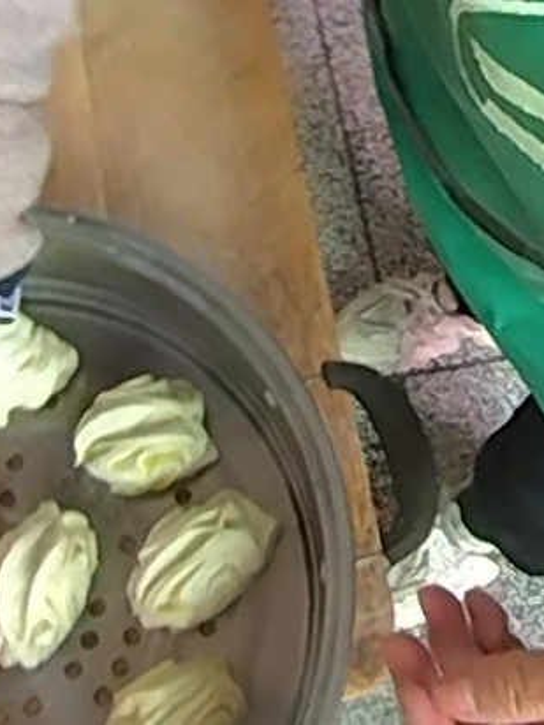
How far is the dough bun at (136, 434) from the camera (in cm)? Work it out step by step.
Endpoints: (73, 449), (216, 450)
Actual size ≈ 6.5 cm
Size in pixels = √((216 - 73)² + (450 - 449)²) = 143 px
Focal length ≈ 1050 px
Distance from the camera = focal length · actual size / size in pixels = 1050 · 6.5 / 143 = 47.7 cm
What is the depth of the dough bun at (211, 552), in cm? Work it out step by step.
Endpoints: (249, 498), (143, 627)
Actual size ≈ 7.2 cm
Size in pixels = √((249 - 143)² + (627 - 498)²) = 167 px
Distance from the camera = focal length · actual size / size in pixels = 1050 · 7.2 / 167 = 45.3 cm
